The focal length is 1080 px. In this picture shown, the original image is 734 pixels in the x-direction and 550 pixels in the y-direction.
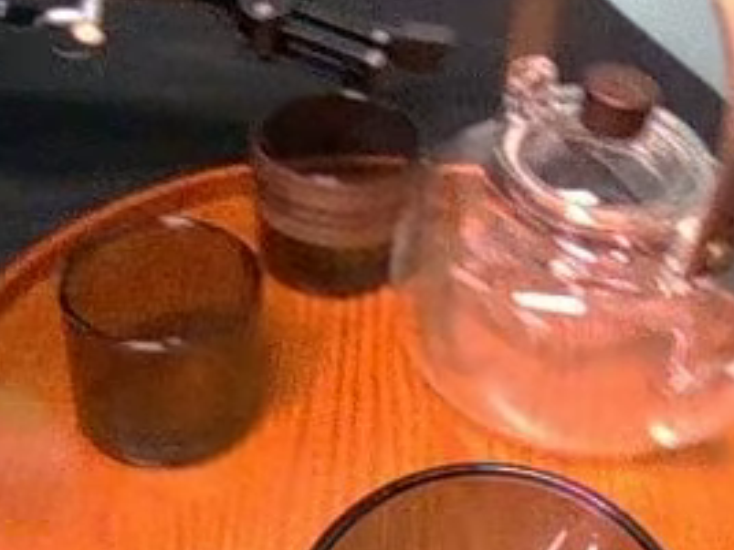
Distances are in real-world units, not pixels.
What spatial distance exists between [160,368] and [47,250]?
0.12 metres

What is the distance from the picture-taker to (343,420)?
1.299ft

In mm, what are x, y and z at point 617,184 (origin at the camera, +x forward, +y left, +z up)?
(357, -84, 30)

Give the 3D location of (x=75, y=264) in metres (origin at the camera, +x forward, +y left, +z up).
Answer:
(0.365, 0.096, 0.003)

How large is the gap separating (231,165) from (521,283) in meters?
0.21

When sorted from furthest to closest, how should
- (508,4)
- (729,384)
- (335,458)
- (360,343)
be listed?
(508,4) → (360,343) → (335,458) → (729,384)

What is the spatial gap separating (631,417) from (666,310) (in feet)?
0.13

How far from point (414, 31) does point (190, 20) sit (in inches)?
10.62

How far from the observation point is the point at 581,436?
1.205 feet

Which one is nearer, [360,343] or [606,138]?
[606,138]

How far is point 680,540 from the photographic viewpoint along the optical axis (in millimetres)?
358

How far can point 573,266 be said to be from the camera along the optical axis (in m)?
0.35

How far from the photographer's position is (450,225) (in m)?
0.39

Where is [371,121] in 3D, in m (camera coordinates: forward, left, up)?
(0.463, -0.002, 0.065)

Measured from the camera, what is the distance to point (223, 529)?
0.35 meters

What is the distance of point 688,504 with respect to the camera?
0.37 meters

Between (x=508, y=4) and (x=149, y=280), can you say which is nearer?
(x=149, y=280)

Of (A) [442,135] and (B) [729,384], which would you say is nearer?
(B) [729,384]

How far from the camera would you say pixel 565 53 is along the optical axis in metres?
0.64

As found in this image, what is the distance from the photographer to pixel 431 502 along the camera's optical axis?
0.619 ft

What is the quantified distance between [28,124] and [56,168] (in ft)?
0.14

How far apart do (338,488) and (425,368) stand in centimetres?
5.9

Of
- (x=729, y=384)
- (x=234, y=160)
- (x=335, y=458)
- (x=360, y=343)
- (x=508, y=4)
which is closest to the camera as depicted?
(x=729, y=384)
